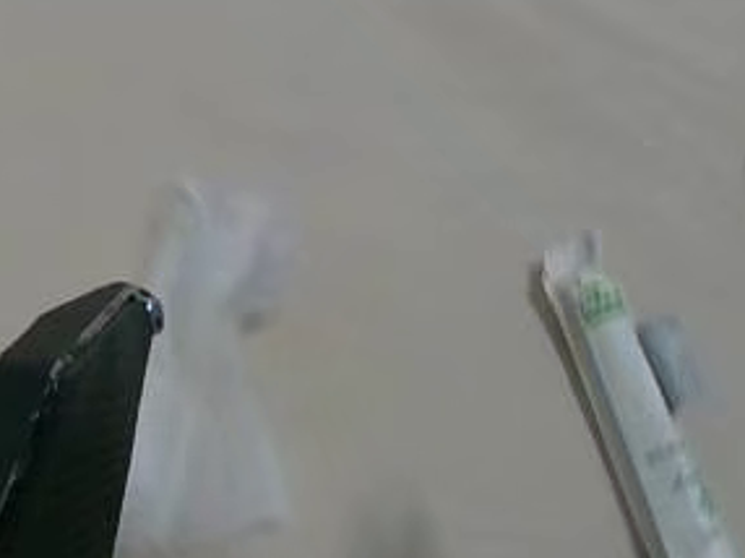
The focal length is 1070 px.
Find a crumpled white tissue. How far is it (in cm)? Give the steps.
Pixel: (204, 392)
Edge pixels: (205, 541), (209, 184)
Size in the image = √((209 − 205)² + (541 − 184)²) = 357 px
True size ≈ 10.6 cm
Depth = focal length × true size / size in the image = 1070 × 10.6 / 357 = 31.8 cm
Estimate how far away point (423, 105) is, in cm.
35.5
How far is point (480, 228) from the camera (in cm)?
33.1
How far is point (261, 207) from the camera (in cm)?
32.8
